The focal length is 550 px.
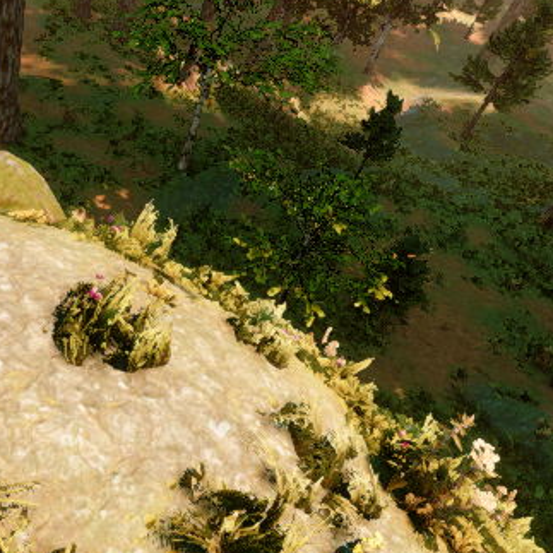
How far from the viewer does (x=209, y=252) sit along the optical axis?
16.7 meters

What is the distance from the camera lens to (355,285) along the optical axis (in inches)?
487

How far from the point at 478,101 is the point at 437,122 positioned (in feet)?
18.2

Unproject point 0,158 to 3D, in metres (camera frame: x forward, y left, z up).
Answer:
(7.76, 4.17, 1.79)

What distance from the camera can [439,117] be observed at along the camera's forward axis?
3454cm

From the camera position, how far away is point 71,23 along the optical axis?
25.0 meters

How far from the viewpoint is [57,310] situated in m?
3.21

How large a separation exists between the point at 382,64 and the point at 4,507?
1715 inches

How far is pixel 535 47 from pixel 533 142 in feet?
21.5

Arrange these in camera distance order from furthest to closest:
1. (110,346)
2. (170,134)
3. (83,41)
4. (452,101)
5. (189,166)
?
(452,101)
(83,41)
(170,134)
(189,166)
(110,346)

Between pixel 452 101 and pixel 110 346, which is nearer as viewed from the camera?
pixel 110 346

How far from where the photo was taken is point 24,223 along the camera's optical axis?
4192 millimetres

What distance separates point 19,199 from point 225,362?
17.2 ft

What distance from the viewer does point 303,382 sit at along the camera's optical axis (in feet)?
14.6

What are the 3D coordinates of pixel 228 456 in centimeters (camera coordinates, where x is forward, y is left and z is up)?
(319, 28, -96)

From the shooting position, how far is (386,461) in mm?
4537

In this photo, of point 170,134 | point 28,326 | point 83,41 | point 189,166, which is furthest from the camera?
point 83,41

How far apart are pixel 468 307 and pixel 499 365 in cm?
222

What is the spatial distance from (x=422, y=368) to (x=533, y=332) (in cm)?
473

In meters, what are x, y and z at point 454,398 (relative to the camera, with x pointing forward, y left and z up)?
(15.53, -4.59, -3.04)

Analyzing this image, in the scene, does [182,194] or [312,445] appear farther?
[182,194]

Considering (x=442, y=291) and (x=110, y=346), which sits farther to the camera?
(x=442, y=291)

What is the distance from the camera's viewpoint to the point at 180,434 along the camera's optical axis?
3.07 metres
